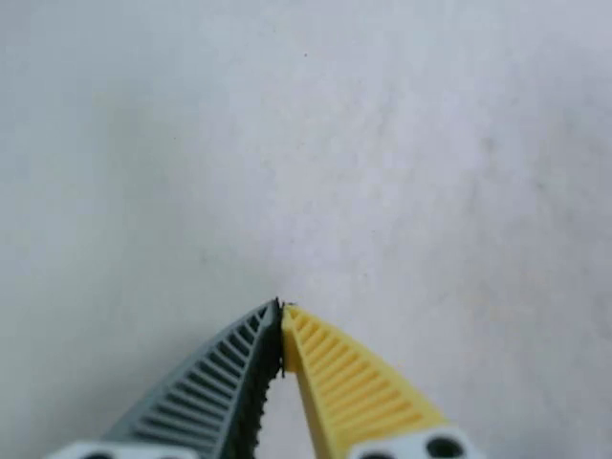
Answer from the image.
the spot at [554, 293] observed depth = 15.5 centimeters
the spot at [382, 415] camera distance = 8.3 centimeters
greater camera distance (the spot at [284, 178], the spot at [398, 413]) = the spot at [284, 178]
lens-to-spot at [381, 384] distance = 9.2 centimeters
